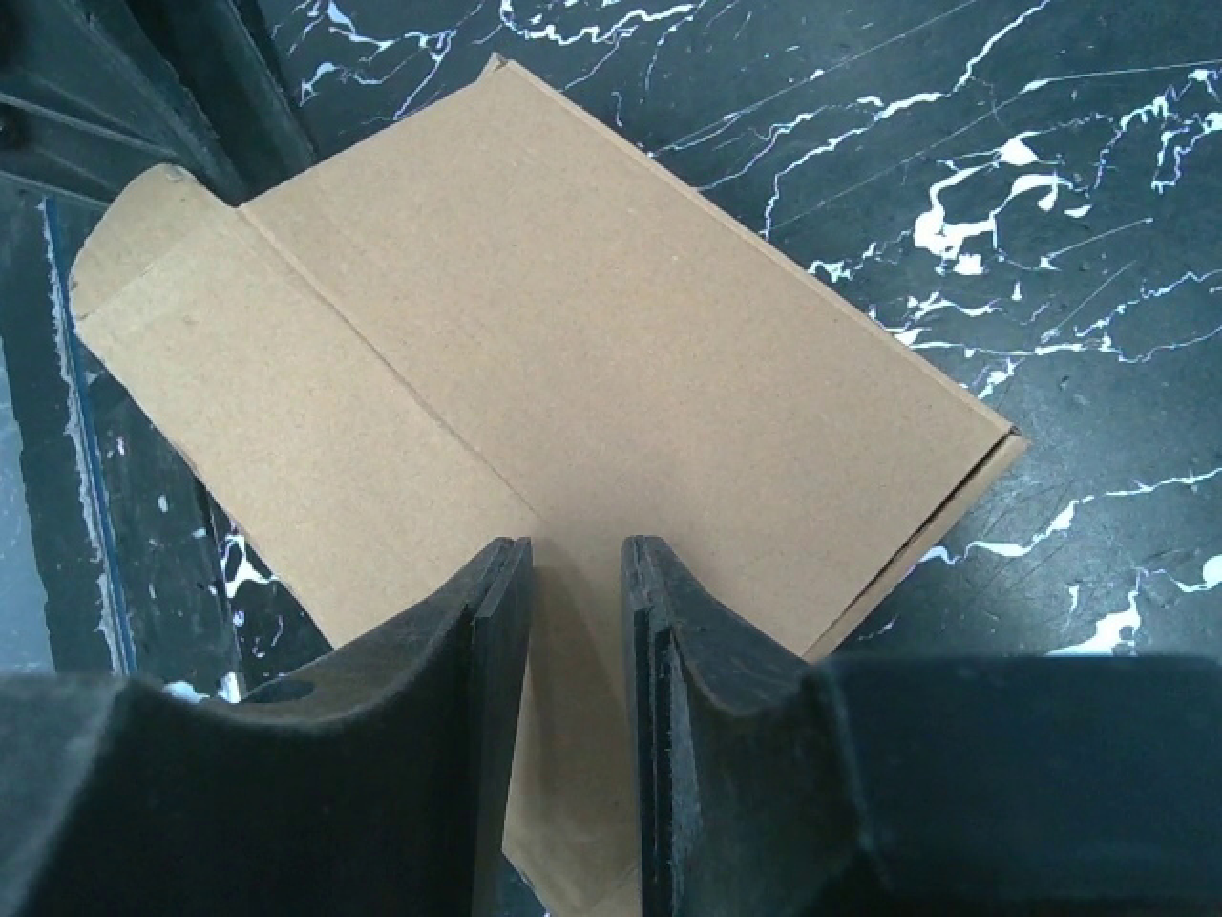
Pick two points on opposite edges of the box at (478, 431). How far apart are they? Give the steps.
Actual size ≈ 13.7 cm
Edges: (318, 623), (684, 187)
Apparent size = sqrt((684 - 318)^2 + (623 - 187)^2) = 569 px
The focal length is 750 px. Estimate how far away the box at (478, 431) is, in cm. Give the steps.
Depth = focal length * actual size / apparent size = 750 * 13.7 / 569 = 18.1 cm
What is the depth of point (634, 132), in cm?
26.1
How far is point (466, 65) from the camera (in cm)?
29.0
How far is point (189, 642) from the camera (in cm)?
34.3
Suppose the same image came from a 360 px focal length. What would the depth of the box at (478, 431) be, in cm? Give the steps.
Depth = focal length * actual size / apparent size = 360 * 13.7 / 569 = 8.7 cm
